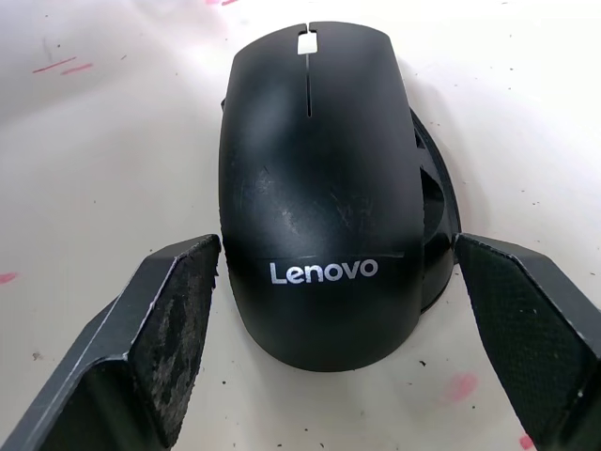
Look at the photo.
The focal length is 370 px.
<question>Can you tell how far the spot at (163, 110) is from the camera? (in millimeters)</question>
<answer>158 millimeters</answer>
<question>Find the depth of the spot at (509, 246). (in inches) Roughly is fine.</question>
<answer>3 inches</answer>
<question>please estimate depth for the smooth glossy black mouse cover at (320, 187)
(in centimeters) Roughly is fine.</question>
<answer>10 centimeters</answer>
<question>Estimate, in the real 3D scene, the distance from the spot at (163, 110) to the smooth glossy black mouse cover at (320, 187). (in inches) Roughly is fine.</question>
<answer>4 inches</answer>
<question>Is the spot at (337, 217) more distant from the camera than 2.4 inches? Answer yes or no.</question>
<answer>yes</answer>
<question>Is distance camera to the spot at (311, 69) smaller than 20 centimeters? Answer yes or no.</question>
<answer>yes</answer>
